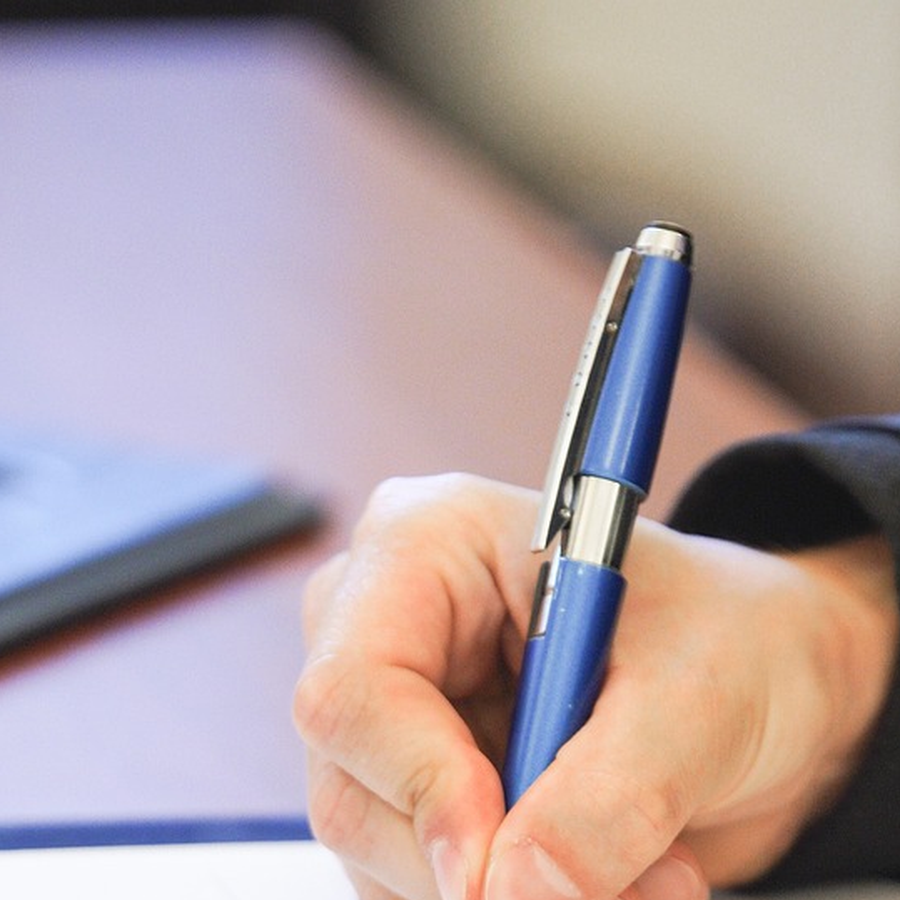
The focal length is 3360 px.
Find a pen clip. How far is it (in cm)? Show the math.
Position in the image: (585, 396)
Endpoints: (536, 550), (628, 249)
Size in pixels = sqrt((628 - 536)^2 + (550 - 249)^2) = 315 px
Real size ≈ 5.0 cm
Distance from the camera = focal length * real size / size in pixels = 3360 * 5.0 / 315 = 53.3 cm
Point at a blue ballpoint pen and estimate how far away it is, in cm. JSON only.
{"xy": [588, 525], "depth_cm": 52.7}
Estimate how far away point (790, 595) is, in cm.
55.7
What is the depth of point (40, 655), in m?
0.656
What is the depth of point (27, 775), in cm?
60.4
